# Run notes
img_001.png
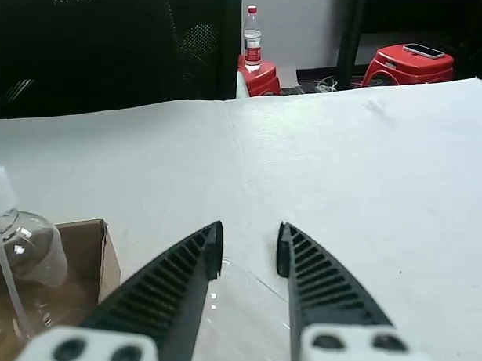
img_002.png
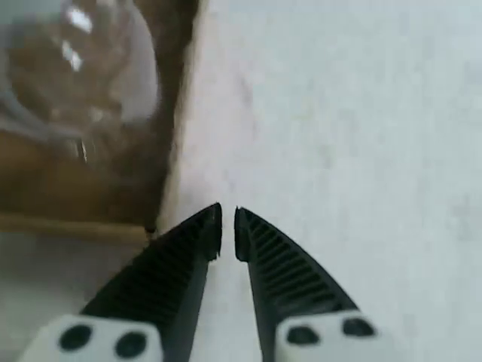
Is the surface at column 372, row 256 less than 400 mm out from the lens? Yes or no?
Yes.
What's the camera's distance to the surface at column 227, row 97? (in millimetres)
177 mm.
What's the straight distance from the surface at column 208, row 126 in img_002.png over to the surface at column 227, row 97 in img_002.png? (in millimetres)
19 mm.
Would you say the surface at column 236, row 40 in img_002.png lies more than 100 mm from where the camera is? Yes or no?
Yes.
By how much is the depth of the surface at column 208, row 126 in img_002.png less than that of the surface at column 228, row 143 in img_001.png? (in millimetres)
219 mm.
